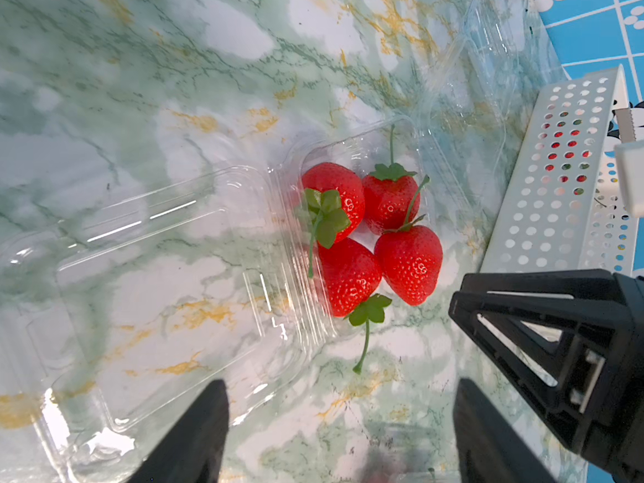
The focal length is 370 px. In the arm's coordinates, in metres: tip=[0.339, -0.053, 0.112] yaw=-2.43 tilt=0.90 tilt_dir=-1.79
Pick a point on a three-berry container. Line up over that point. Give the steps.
Three-berry container: pixel (159, 293)
Where the gripper would land: (176, 315)
Error right in the picture ≈ -0.007 m
Error up in the picture ≈ 0.010 m
Picture right, in the arm's axes = (cos(yaw), sin(yaw)) = (cos(-2.43), sin(-2.43)) = (-0.757, -0.653)
Picture up, in the arm's axes = (-sin(yaw), cos(yaw)) = (0.653, -0.757)
Move = error right × picture right + error up × picture up = -0.007 × (-0.757, -0.653) + 0.010 × (0.653, -0.757) = (0.012, -0.003) m
Goal = tip + move = (0.339, -0.053) + (0.012, -0.003) = (0.351, -0.056) m
Length of the move = √(0.012² + (-0.003)²) = 0.012 m
Lined up before the move (within 0.02 m)? 0.012 < 0.02, so yes
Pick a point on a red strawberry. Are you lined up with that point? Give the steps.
Red strawberry: pixel (325, 177)
Where the gripper would land: (176, 315)
Error right in the picture ≈ 0.066 m
Error up in the picture ≈ 0.058 m
Picture right, in the arm's axes = (cos(yaw), sin(yaw)) = (cos(-2.43), sin(-2.43)) = (-0.757, -0.653)
Picture up, in the arm's axes = (-sin(yaw), cos(yaw)) = (0.653, -0.757)
Move = error right × picture right + error up × picture up = 0.066 × (-0.757, -0.653) + 0.058 × (0.653, -0.757) = (-0.012, -0.087) m
Goal = tip + move = (0.339, -0.053) + (-0.012, -0.087) = (0.327, -0.140) m
Length of the move = √((-0.012)² + (-0.087)²) = 0.088 m
Lined up (within 0.02 m)? 0.088 ≥ 0.02, so no
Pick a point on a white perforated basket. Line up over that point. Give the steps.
White perforated basket: pixel (565, 224)
Where the gripper would land: (176, 315)
Error right in the picture ≈ 0.316 m
Error up in the picture ≈ 0.025 m
Picture right, in the arm's axes = (cos(yaw), sin(yaw)) = (cos(-2.43), sin(-2.43)) = (-0.757, -0.653)
Picture up, in the arm's axes = (-sin(yaw), cos(yaw)) = (0.653, -0.757)
Move = error right × picture right + error up × picture up = 0.316 × (-0.757, -0.653) + 0.025 × (0.653, -0.757) = (-0.223, -0.225) m
Goal = tip + move = (0.339, -0.053) + (-0.223, -0.225) = (0.116, -0.278) m
Length of the move = √((-0.223)² + (-0.225)²) = 0.317 m
Lined up before the move (within 0.02 m)? 0.317 ≥ 0.02, so no
